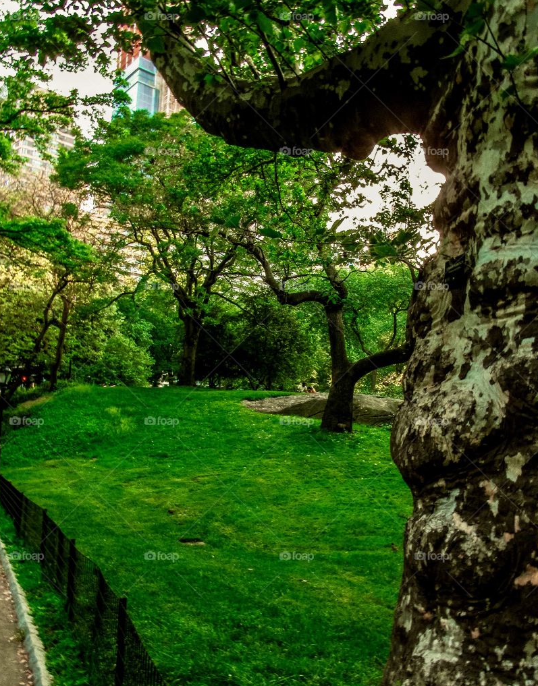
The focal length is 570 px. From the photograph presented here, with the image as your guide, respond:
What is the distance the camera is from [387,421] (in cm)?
2119

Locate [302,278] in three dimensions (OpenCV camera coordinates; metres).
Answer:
(1.14, -2.18, 19.63)

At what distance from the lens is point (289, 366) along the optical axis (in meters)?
34.0

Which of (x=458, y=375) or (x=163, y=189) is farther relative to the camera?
(x=163, y=189)

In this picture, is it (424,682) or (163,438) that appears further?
(163,438)

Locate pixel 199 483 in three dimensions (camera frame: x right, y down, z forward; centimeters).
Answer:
(-191, 389, 1564)

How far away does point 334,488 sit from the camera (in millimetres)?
14787

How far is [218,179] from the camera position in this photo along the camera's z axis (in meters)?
9.60

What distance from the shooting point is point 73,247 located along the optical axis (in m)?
15.5

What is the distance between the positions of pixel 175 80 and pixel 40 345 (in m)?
28.1

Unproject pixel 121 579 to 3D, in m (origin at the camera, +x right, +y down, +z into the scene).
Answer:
(-2.22, 3.57, 8.53)

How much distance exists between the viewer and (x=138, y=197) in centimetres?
1916

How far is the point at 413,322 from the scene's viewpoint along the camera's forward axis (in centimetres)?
356

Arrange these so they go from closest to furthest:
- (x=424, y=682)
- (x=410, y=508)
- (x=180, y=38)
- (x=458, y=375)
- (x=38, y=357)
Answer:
(x=424, y=682) < (x=458, y=375) < (x=180, y=38) < (x=410, y=508) < (x=38, y=357)

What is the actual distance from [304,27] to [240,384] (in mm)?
33104

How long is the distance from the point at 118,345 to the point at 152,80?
581 inches

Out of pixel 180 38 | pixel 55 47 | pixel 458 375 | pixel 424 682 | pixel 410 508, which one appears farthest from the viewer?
pixel 410 508

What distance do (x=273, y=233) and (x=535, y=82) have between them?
5.22ft

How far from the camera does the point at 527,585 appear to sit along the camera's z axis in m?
2.44

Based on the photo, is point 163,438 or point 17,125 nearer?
point 17,125

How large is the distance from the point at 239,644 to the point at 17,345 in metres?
27.4

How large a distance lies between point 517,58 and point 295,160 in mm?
7133

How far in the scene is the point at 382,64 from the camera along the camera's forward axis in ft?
13.0
